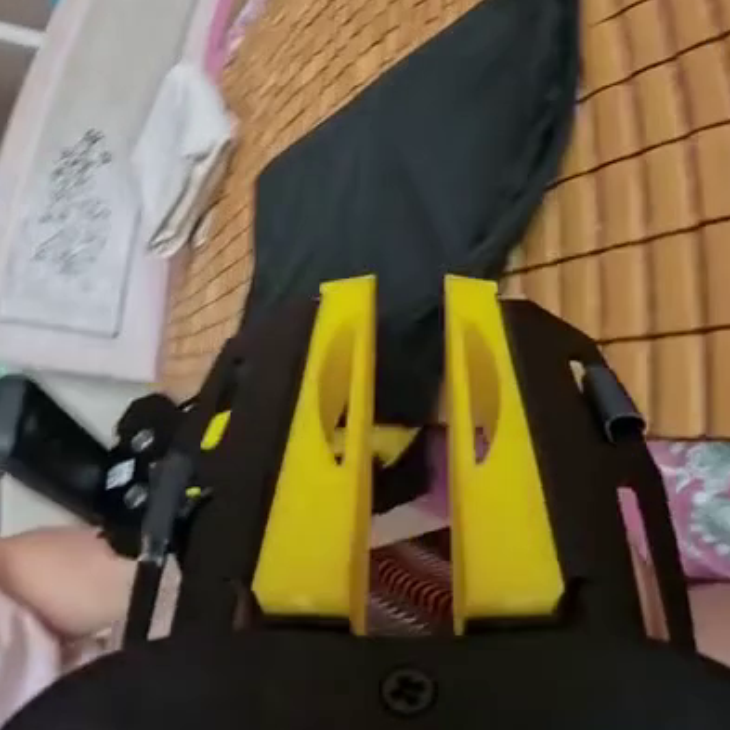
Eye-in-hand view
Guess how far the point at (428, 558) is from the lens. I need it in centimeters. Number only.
56
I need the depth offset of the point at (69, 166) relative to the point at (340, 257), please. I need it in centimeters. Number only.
81
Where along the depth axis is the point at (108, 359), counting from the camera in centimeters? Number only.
128
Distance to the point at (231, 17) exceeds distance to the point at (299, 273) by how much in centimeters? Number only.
76
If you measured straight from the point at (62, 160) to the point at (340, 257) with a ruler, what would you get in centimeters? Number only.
122
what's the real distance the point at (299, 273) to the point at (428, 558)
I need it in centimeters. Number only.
33
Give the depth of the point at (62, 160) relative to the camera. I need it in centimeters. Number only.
121
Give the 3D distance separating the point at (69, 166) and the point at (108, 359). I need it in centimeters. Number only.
53
